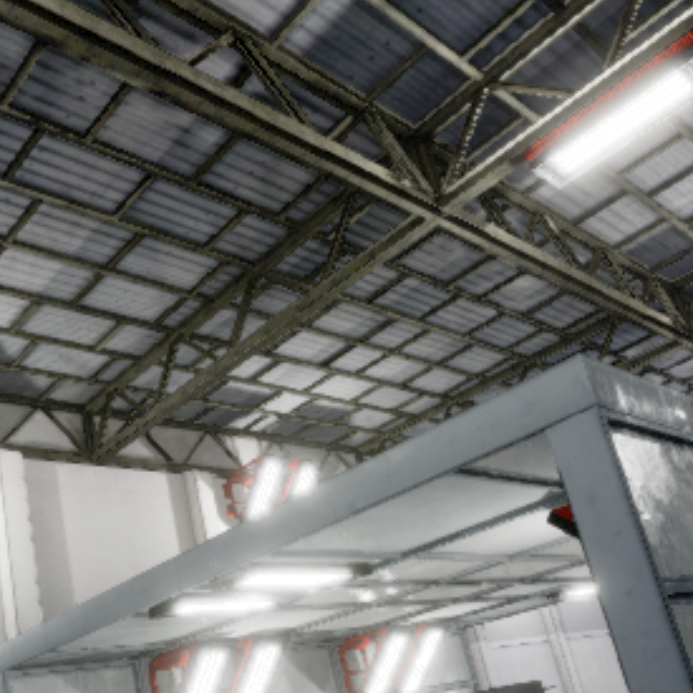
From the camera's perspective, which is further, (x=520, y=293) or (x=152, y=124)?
(x=520, y=293)

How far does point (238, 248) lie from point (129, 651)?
222 inches

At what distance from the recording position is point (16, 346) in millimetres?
11980

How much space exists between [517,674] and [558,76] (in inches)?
609

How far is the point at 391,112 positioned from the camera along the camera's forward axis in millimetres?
9927

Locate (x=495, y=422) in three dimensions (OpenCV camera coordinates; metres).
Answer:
(0.90, 0.51, 5.20)

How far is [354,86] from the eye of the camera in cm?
943

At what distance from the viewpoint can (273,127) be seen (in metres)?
7.84

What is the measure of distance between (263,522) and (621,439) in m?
2.78

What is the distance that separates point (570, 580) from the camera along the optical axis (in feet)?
40.2

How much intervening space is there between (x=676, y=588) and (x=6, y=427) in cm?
1120

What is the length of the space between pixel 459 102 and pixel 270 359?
6.03 metres

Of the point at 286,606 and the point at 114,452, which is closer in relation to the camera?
the point at 286,606

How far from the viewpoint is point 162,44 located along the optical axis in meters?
8.21

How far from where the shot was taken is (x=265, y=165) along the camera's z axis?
1009 centimetres

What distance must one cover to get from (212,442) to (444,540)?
9.53 metres

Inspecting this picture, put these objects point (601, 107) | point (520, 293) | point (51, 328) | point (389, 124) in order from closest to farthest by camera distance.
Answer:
1. point (601, 107)
2. point (389, 124)
3. point (51, 328)
4. point (520, 293)

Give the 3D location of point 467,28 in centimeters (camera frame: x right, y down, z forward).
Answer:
(112, -306, 921)

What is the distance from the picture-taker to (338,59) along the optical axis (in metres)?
9.03

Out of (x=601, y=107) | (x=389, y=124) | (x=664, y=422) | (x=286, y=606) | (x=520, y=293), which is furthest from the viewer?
(x=520, y=293)

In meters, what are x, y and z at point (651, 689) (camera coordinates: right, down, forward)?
(1.60, 1.83, 4.23)

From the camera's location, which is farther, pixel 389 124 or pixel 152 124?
pixel 389 124

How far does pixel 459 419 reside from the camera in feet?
17.6
